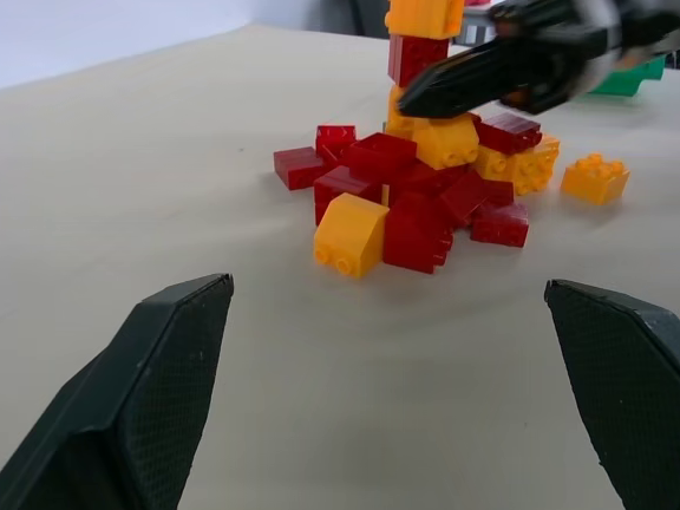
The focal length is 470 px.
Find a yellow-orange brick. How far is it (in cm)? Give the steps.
Pixel: (348, 243)
Opposite edges: (340, 271), (363, 200)
Span in the image = √((363 − 340)² + (271 − 200)²) = 75 px
True span ≈ 4.1 cm
Depth = focal length × true span / span in the image = 470 × 4.1 / 75 = 25.7 cm
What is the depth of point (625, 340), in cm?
7.5
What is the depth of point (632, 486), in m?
0.071
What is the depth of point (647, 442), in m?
0.068
